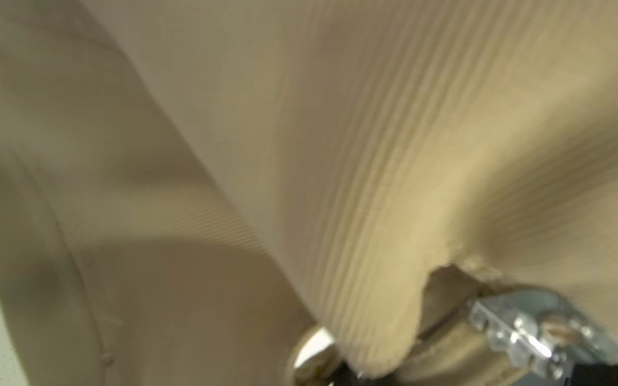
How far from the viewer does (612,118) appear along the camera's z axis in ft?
0.116

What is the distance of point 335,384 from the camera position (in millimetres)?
75

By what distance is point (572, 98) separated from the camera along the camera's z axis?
0.118 ft

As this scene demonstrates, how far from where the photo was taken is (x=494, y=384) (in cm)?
7.0
